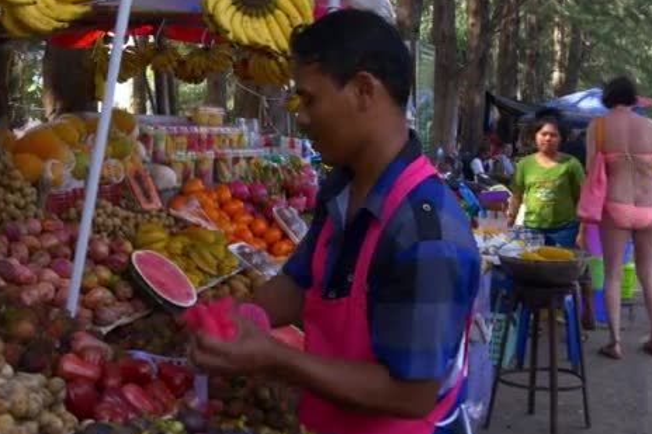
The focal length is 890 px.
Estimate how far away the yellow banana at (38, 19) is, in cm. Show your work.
Edges: (15, 9), (68, 24)
Real size ≈ 24.2 cm
Size in pixels = √((68 - 15)² + (24 - 9)²) = 55 px
Distance = focal length × real size / size in pixels = 890 × 24.2 / 55 = 391.6 cm
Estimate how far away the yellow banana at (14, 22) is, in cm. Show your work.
Edges: (3, 6), (28, 37)
Real size ≈ 17.4 cm
Size in pixels = √((28 - 3)² + (37 - 6)²) = 40 px
Distance = focal length × real size / size in pixels = 890 × 17.4 / 40 = 387.1 cm
